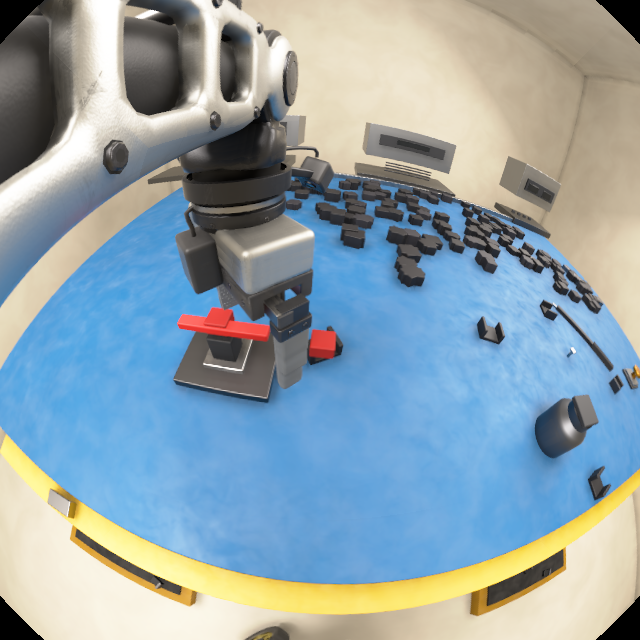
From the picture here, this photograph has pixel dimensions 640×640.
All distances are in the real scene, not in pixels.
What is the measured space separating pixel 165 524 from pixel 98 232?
7.412ft

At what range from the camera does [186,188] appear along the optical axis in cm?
11.7

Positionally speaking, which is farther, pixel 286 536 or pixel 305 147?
pixel 286 536

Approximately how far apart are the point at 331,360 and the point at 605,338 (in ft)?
3.32

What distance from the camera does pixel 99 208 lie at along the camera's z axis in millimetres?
1367

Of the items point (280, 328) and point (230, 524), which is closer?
point (280, 328)

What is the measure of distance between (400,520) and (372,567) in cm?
6.6

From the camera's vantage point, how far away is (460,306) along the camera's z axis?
1.634 feet

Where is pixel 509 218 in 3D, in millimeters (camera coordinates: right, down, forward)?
(1116, -598, 1124)

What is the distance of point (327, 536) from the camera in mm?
205

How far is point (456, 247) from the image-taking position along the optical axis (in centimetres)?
67.0

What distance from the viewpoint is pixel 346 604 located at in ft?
0.57

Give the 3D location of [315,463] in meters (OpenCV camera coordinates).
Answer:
(-0.005, 0.169, 0.267)

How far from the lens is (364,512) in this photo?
0.744 feet

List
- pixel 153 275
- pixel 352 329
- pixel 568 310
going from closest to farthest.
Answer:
pixel 352 329
pixel 153 275
pixel 568 310

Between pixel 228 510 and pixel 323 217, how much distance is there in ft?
2.40

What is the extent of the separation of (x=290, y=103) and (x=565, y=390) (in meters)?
0.65

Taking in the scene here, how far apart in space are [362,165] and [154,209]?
113.3 centimetres

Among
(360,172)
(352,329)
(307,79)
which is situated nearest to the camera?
(352,329)

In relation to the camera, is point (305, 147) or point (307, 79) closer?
point (305, 147)

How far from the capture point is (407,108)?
1.62 metres

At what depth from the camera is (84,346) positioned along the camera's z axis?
331 mm

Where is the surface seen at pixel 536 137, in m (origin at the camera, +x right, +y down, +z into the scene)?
(2.242, -1.890, 1.447)
